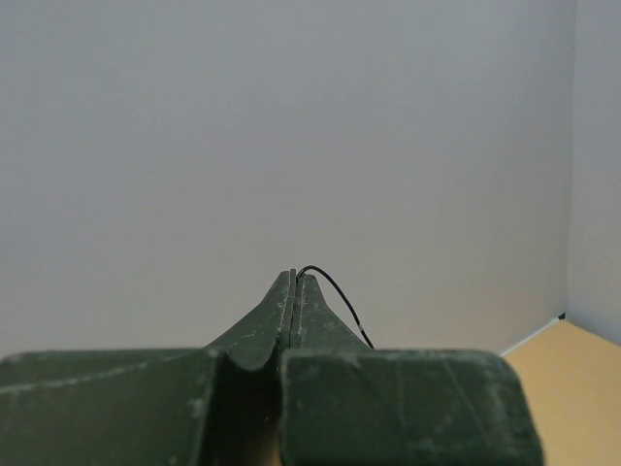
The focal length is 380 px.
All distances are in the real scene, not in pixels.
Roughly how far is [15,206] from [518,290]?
2.764 feet

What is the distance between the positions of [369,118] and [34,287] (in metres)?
0.455

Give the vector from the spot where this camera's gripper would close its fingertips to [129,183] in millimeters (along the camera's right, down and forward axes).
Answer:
(-199, -78, 272)

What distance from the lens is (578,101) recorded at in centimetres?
68.2

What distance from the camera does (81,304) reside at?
0.440 m

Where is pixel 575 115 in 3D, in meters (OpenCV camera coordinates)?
(0.486, -0.228, 0.695)

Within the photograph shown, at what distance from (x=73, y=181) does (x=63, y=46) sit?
0.426 feet

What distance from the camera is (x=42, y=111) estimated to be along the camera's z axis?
36.7cm

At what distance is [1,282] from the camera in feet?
1.311

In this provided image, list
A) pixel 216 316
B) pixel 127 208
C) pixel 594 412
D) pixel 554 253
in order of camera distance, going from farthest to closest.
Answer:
pixel 554 253 → pixel 594 412 → pixel 216 316 → pixel 127 208

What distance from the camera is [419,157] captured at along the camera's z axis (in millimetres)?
577

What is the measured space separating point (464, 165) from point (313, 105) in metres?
0.286

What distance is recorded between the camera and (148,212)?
440 millimetres

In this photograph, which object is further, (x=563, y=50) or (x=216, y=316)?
(x=563, y=50)

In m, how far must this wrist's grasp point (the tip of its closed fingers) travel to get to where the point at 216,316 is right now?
0.400

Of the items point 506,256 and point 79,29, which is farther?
point 506,256

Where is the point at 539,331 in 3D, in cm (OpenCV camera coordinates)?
(51.3, 21.0, 85.1)

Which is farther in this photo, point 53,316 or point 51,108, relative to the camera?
point 53,316

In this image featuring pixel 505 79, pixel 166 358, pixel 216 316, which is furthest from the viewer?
pixel 505 79

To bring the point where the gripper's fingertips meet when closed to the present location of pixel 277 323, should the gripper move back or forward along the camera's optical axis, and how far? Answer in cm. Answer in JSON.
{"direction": "back", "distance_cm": 5.7}

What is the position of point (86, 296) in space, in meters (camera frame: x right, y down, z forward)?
(-0.265, 0.068, 0.440)

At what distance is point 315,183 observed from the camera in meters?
0.518

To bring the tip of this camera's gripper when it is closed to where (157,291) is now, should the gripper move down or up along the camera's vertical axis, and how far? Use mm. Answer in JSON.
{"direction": "down", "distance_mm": 51}

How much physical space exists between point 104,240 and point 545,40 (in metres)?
0.720

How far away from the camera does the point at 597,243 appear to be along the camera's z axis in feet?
2.462

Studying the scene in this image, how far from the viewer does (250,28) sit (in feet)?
1.392

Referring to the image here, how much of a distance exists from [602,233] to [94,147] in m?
0.869
